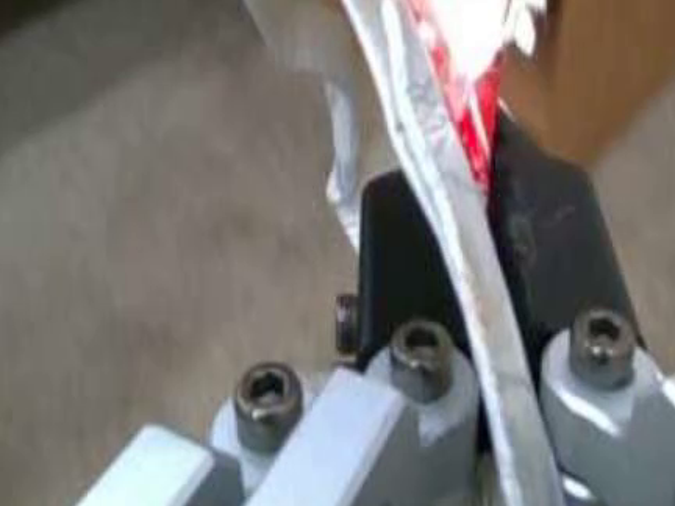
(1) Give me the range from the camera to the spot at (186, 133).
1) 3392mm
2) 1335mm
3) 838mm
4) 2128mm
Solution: 3
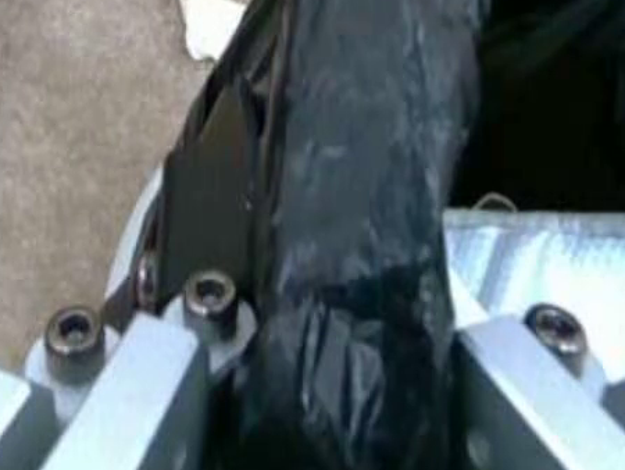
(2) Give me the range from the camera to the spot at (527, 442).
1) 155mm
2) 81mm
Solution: 2
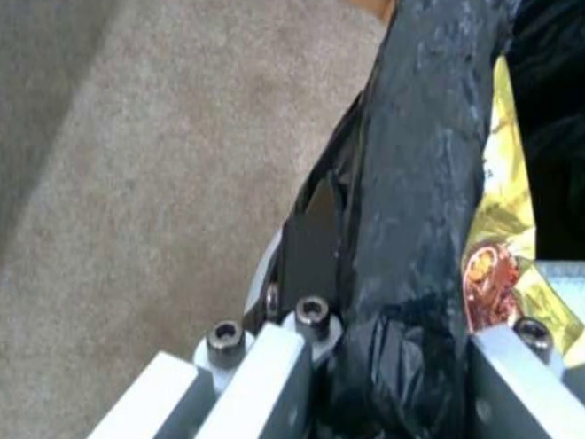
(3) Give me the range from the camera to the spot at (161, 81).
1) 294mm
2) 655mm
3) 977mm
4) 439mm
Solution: 2
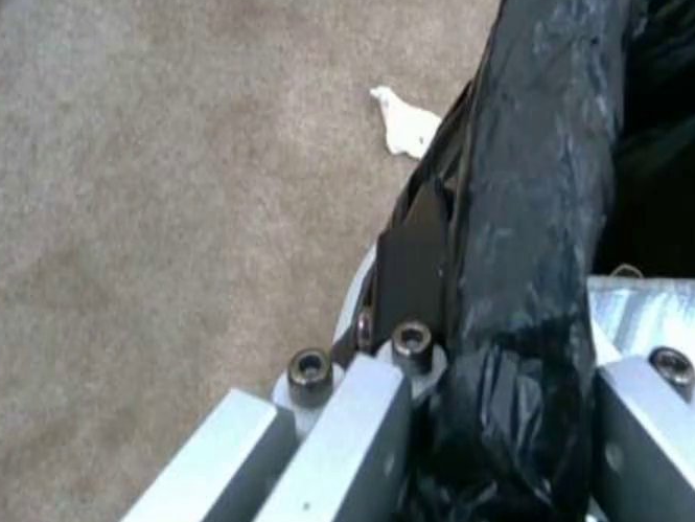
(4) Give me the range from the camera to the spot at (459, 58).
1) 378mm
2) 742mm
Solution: 2
